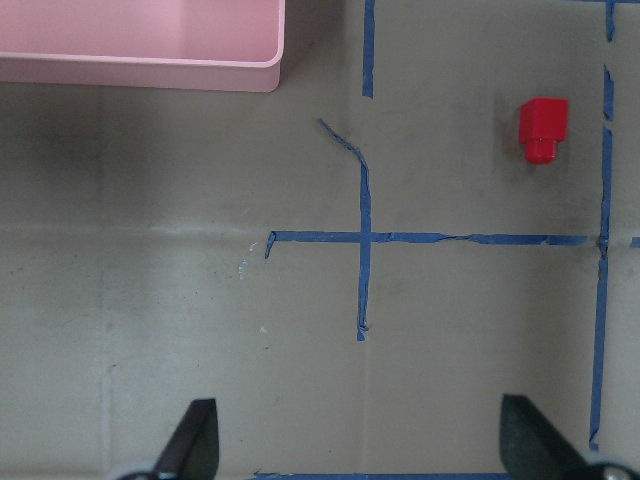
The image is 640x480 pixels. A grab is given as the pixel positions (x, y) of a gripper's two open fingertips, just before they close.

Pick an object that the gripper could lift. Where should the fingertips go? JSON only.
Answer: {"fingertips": [[504, 134], [569, 135]]}

